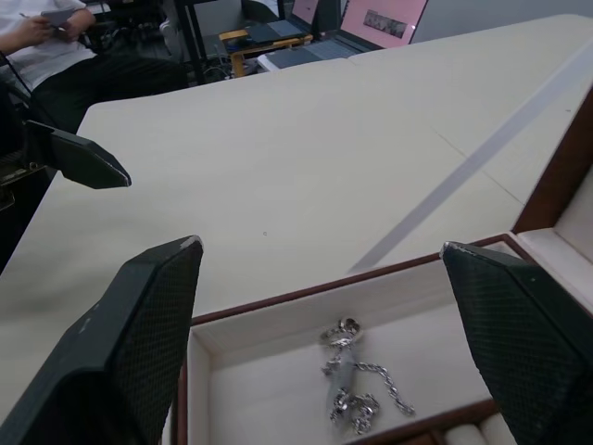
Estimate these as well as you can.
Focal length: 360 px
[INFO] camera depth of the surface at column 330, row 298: 17.2cm.
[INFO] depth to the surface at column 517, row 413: 7.1cm.
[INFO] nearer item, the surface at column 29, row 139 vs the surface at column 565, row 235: The surface at column 565, row 235.
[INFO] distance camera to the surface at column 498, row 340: 7.6cm.
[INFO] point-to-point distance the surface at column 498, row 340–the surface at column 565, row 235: 12.6cm.
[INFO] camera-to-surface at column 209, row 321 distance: 16.4cm.
